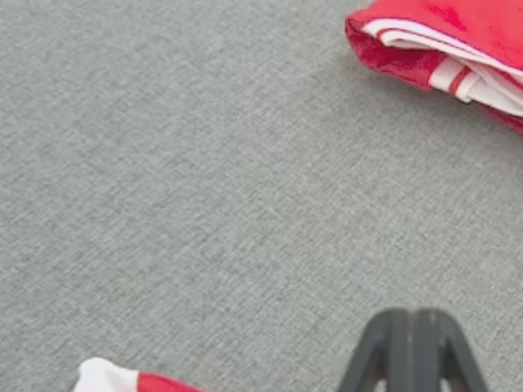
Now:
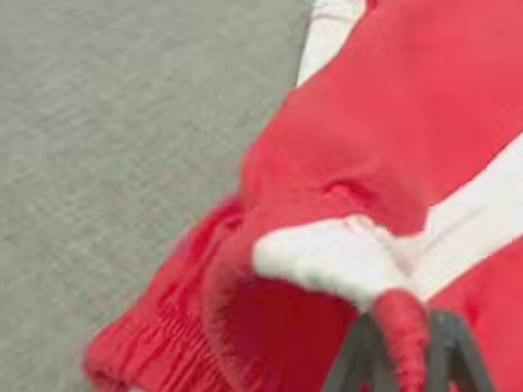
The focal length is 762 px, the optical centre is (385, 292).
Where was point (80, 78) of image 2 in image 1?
out of view
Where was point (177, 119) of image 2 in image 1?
out of view
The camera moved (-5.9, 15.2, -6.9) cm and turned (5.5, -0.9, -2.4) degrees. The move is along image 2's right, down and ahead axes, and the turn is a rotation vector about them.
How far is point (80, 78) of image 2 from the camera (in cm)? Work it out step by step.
Same point in image 1: out of view, so can't triangulate
Depth by eye ≈ 24.6 cm
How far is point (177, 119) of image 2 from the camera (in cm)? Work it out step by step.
Same point in image 1: out of view, so can't triangulate
Depth by eye ≈ 24.4 cm
